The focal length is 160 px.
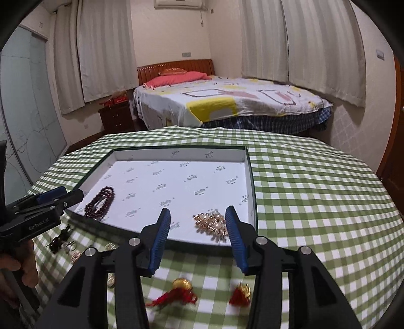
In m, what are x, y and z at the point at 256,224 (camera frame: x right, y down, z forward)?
(0.067, 0.057, 0.159)

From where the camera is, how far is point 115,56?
1.60 m

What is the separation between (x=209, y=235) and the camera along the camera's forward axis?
0.630ft

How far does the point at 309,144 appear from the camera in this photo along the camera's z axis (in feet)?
1.29

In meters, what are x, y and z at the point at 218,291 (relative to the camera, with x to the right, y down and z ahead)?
(0.024, 0.127, 0.132)

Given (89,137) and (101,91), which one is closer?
(101,91)

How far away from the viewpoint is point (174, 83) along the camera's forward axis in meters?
1.82

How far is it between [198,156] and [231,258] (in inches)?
8.66

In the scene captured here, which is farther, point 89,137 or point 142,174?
point 89,137

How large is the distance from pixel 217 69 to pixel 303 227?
2.97 m

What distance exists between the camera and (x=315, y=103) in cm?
87.1

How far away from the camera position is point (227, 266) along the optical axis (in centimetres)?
15.5

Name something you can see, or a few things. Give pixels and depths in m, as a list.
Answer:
- bed (227, 100): 0.581 m

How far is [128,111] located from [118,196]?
2.09 meters

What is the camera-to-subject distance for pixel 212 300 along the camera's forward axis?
124mm

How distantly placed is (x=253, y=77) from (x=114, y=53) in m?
2.08

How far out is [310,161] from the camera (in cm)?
29.9

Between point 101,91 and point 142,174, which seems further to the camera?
point 101,91
